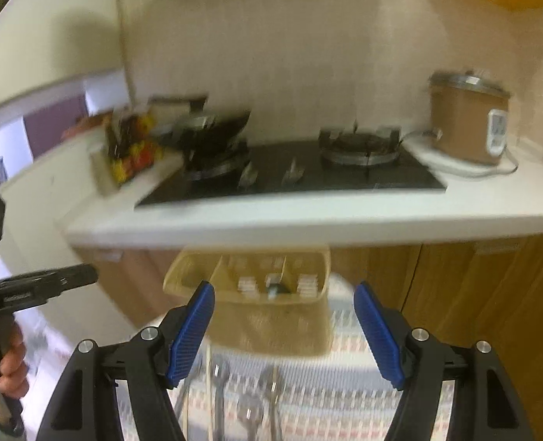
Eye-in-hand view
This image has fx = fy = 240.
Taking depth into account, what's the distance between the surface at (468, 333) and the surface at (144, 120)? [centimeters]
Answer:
144.5 cm
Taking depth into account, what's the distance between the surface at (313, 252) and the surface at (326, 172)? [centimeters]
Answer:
29.1 cm
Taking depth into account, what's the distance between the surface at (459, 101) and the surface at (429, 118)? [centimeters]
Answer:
33.1 cm
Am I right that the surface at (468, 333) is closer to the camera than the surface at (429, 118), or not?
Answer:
yes
